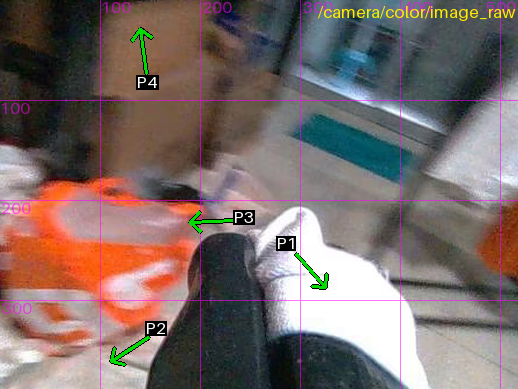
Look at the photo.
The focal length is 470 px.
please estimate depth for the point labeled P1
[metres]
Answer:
Close to 0.079 metres.
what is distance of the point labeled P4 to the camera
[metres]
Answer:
I'd say 1.054 metres.
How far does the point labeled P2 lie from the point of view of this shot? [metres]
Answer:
Looks like 0.908 metres.
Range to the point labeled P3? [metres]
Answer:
I'd estimate 0.930 metres.
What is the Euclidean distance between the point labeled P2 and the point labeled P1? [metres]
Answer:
Estimated: 0.940 metres.
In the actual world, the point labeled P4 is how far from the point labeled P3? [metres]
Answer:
Estimated: 0.470 metres.
